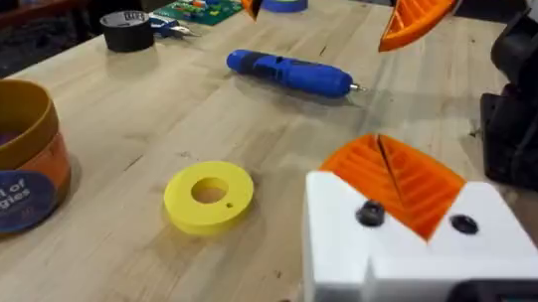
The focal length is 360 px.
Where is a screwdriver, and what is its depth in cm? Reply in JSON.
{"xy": [289, 74], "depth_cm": 54.5}
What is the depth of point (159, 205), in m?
0.370
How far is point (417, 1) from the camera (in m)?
0.240
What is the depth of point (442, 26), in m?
0.815
